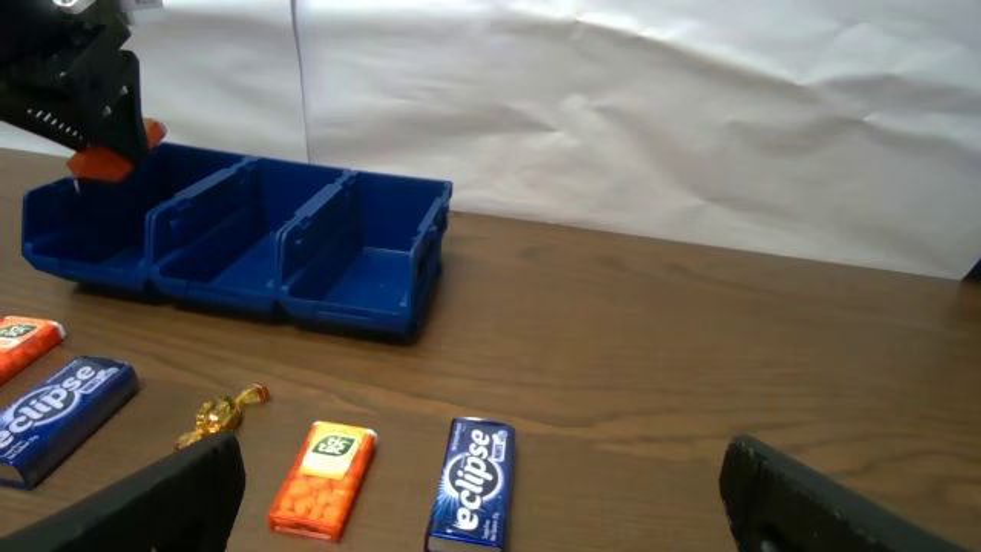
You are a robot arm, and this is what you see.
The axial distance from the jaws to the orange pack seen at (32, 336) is 0.197 m.
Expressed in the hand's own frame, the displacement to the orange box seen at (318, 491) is 0.090 m to the left, 0.145 m down and 0.102 m forward.
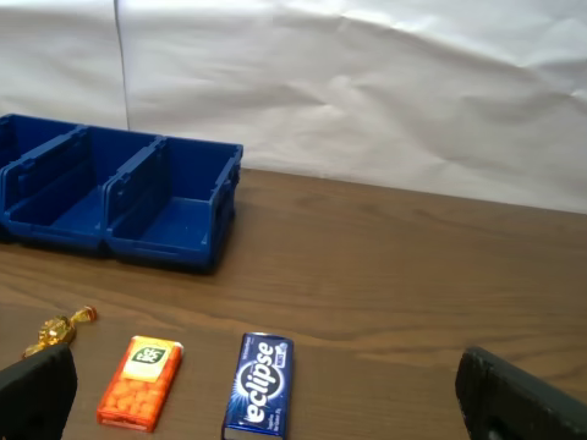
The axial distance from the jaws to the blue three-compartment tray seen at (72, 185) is 0.352 m.
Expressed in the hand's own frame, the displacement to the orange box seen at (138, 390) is 0.088 m to the left, 0.146 m down and 0.103 m forward.
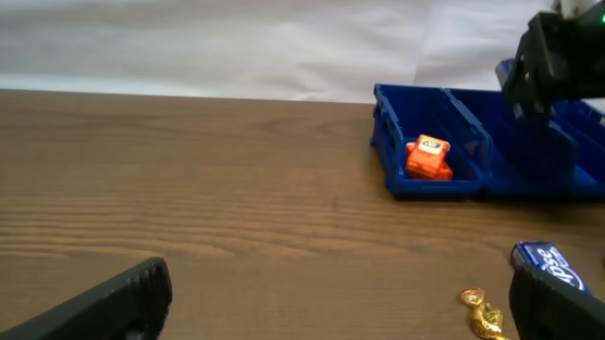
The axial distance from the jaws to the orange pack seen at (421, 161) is 0.287 m.
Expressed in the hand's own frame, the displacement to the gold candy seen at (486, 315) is 0.112 m to the right, 0.161 m down and 0.124 m forward.
